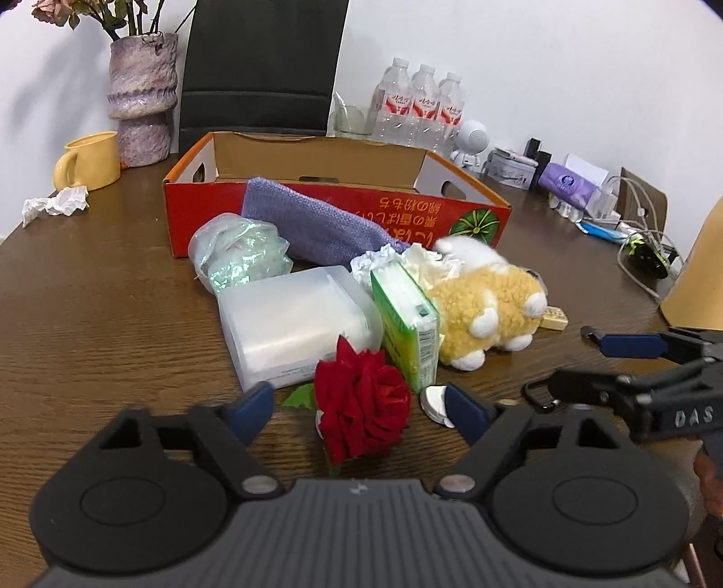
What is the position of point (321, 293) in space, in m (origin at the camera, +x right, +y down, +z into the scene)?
(-0.022, -0.006, 0.196)

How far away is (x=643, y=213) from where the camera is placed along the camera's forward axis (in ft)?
2.60

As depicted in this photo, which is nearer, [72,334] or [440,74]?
[72,334]

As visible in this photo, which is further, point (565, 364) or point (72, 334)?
point (565, 364)

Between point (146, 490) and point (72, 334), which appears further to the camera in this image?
point (72, 334)

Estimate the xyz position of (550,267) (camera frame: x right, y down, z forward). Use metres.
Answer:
(0.253, -0.048, 0.399)

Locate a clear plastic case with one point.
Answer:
(294, 321)

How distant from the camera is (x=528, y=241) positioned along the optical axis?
0.45 m

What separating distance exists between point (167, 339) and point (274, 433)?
0.10 metres

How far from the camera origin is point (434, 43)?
55.7 centimetres

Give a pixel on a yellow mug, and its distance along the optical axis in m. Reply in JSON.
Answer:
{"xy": [91, 161], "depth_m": 0.346}

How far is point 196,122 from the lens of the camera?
45.2 cm

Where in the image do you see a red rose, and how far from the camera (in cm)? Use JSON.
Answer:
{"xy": [362, 403], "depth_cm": 13.2}

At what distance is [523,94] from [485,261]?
732mm

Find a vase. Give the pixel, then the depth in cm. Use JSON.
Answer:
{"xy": [143, 95], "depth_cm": 38.5}

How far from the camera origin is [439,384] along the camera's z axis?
21.1 centimetres

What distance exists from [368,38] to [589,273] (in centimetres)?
59.6

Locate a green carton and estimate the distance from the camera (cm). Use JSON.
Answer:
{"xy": [407, 317], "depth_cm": 16.3}

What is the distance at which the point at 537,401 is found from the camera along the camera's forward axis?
0.677 feet

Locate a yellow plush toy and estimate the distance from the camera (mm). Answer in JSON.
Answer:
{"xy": [488, 308], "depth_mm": 199}

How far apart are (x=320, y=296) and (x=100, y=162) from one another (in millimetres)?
451

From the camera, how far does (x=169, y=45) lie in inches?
14.43

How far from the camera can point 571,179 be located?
60.8 centimetres
